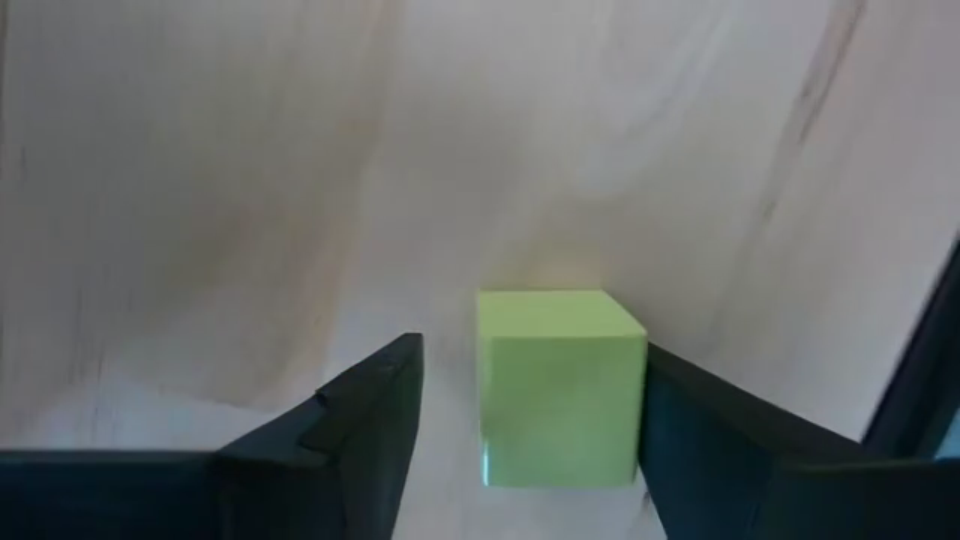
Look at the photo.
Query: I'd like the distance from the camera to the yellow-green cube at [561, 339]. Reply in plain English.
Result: The camera is 8.5 centimeters from the yellow-green cube.
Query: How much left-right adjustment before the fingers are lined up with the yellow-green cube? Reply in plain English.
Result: 0.4 centimeters to the right, more or less.
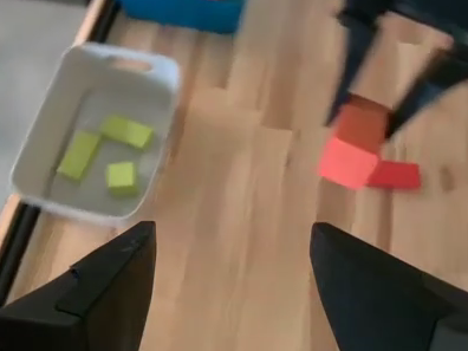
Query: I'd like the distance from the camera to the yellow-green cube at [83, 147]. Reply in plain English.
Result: The camera is 46.4 centimeters from the yellow-green cube at [83, 147].
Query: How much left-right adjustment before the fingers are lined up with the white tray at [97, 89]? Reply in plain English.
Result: 15.5 centimeters to the left, more or less.
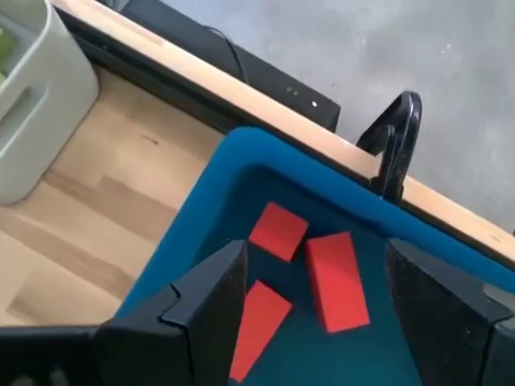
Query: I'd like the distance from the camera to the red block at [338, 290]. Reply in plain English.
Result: The camera is 22.7 centimeters from the red block at [338, 290].
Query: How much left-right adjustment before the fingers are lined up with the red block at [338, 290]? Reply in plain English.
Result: 2.3 centimeters to the right, more or less.
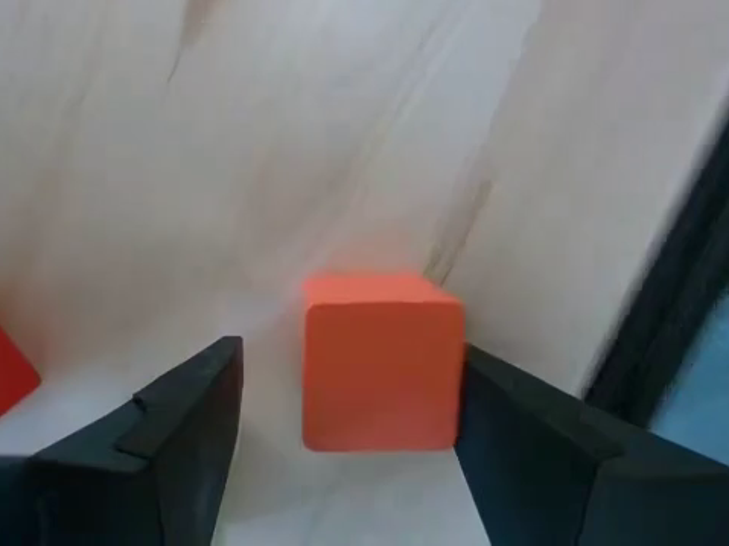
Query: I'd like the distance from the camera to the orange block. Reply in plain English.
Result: The camera is 8.8 centimeters from the orange block.
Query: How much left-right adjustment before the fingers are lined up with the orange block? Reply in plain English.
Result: 0.4 centimeters to the right, more or less.
